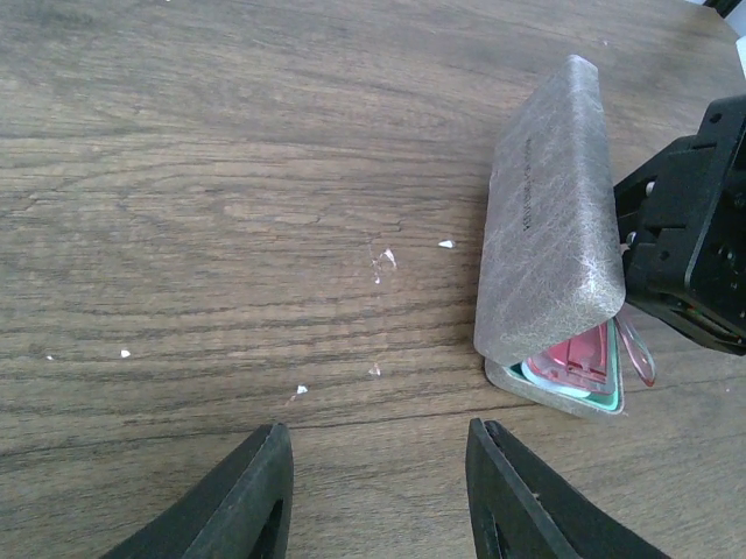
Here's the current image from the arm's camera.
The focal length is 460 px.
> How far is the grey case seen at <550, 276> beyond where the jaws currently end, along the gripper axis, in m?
0.081 m
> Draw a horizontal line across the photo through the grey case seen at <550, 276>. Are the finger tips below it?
yes
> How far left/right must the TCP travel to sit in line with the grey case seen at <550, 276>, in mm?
right by 63 mm
